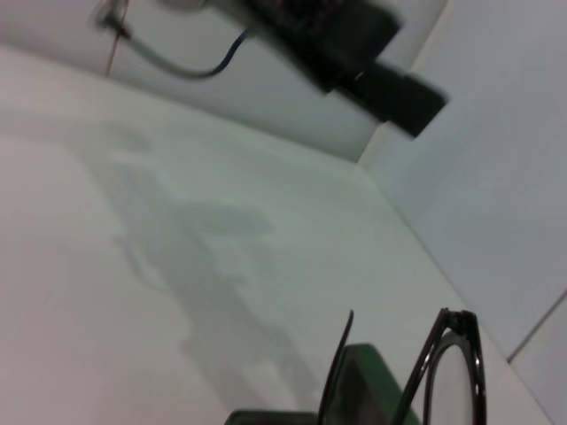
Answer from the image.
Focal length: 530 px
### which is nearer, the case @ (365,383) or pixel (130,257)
The case @ (365,383)

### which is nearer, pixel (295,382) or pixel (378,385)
Pixel (378,385)

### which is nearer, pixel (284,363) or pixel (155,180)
Pixel (284,363)

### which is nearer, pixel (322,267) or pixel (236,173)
Pixel (322,267)

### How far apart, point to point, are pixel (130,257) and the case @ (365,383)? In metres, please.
~0.183 m

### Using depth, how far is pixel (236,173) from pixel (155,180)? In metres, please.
~0.104 m

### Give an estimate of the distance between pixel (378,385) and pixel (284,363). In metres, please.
~0.105 m

